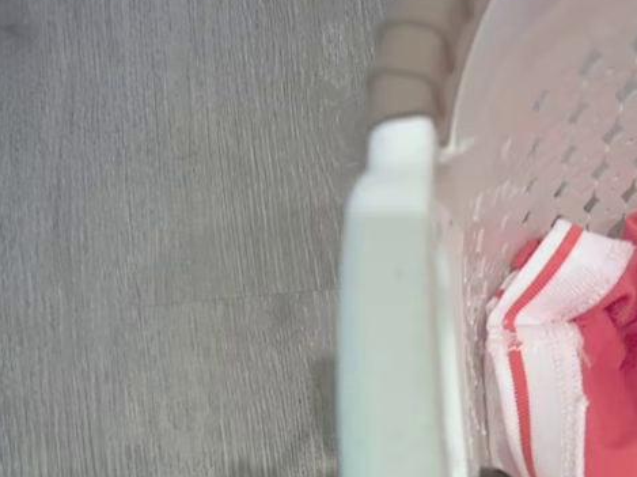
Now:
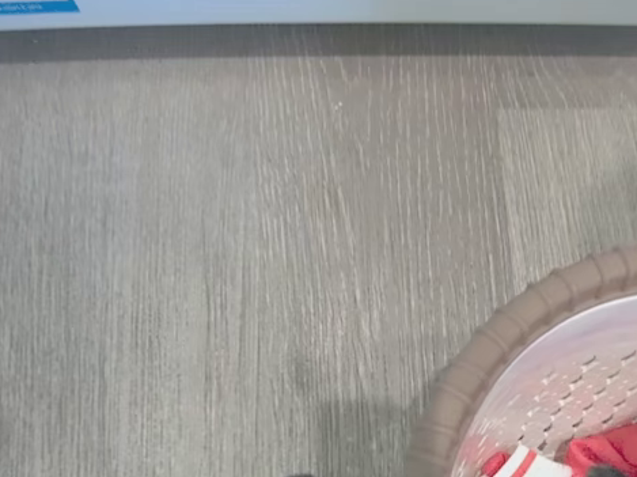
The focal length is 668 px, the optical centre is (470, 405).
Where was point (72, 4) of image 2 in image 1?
out of view
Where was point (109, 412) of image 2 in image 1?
[114, 13]
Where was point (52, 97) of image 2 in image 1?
out of view
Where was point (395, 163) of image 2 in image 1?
out of view
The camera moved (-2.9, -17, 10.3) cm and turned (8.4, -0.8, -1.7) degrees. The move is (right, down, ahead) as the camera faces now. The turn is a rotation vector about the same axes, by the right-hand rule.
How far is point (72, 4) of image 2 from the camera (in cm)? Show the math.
Same point in image 1: out of view, so can't triangulate
Depth by eye ~ 27.4 cm
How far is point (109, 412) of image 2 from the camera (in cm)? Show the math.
Same point in image 1: (114, 13)
Lens distortion: too large to triangulate
Depth by eye ~ 28.6 cm
